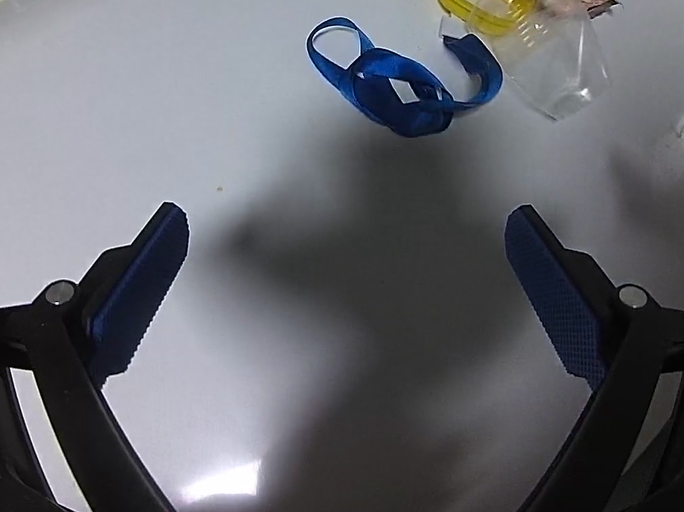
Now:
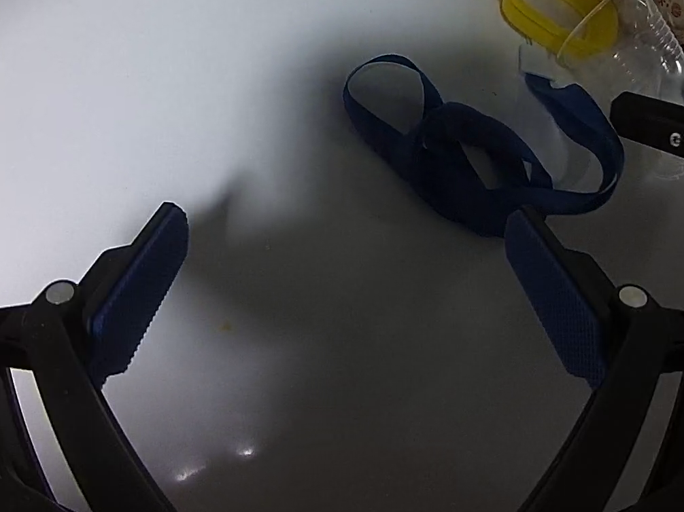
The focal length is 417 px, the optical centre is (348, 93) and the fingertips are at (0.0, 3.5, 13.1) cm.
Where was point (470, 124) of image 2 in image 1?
[393, 62]
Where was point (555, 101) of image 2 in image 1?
[460, 48]
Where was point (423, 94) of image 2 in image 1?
[360, 42]
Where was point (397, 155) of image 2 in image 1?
[340, 79]
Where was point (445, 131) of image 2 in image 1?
[377, 69]
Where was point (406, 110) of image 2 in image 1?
[348, 53]
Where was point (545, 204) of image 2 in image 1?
[440, 107]
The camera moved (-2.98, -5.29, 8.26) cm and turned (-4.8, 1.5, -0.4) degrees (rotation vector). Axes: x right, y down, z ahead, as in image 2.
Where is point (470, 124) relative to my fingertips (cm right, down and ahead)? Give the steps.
In image 1: (393, 62)
Lens distortion: small
Without the rotation = (393, 62) rotated by (4.8, -1.5, 0.4) degrees = (383, 27)
Shift in y = 27 - 124 = -97 px
Pixels from centre = 27 - 93 = -66 px
Depth = (focal length * move down - pixels from centre * move ahead) / shift = (417 * (-5.29) - (-66) * 8.26) / (-97) = (-2205.93 - (-545.16)) / (-97) = -1660.77 / (-97) = 17.1 cm
Right of the camera ≈ 5.2 cm
Down from the camera ≈ 1.3 cm
From the fingertips = (right, down, depth) - fingertips = (5.2, 1.3, 17.1) - (0.0, 3.5, 13.1) = (5.2, -2.2, 4.0) cm
Is that point where the fingertips would close? no
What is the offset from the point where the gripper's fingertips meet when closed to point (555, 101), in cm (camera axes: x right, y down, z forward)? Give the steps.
In image 1: (460, 48)
Lens distortion: too large to triangulate
Depth by eye ≈ 17.1 cm
Right of the camera ≈ 9.3 cm
Down from the camera ≈ 0.4 cm
From the fingertips = (right, down, depth) - fingertips = (9.3, 0.4, 17.1) - (0.0, 3.5, 13.1) = (9.3, -3.1, 4.0) cm
Is that point where the fingertips would close? no
